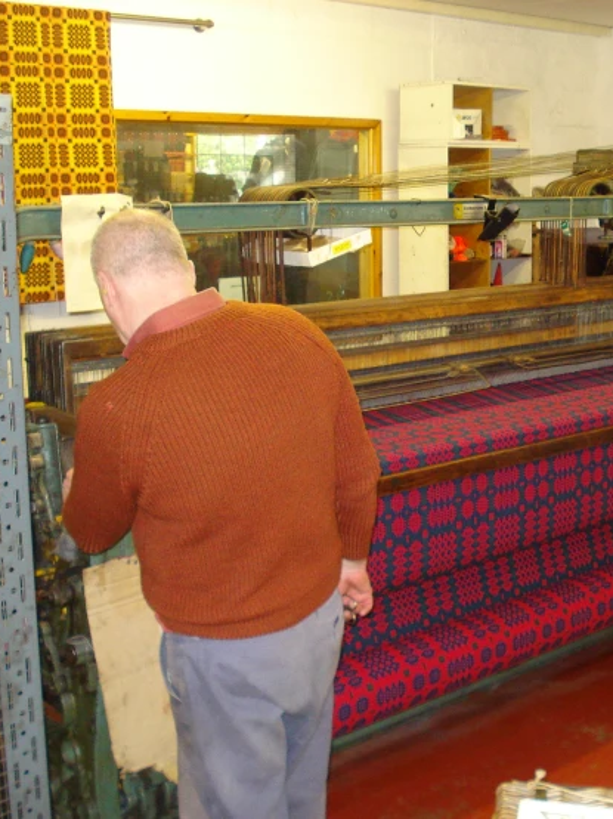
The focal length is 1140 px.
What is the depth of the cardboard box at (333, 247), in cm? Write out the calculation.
Endpoints: (283, 259), (371, 232)
Actual size ≈ 27.6 cm
Size in the image = √((371 - 283)² + (259 - 232)²) = 92 px
Distance from the camera = focal length × actual size / size in the image = 1140 × 27.6 / 92 = 342.0 cm
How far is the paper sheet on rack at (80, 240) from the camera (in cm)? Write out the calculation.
Endpoints: (96, 194), (96, 311)
Actual size ≈ 26.0 cm
Size in the image = 311 - 194 = 117 px
Distance from the camera = focal length × actual size / size in the image = 1140 × 26.0 / 117 = 253.3 cm
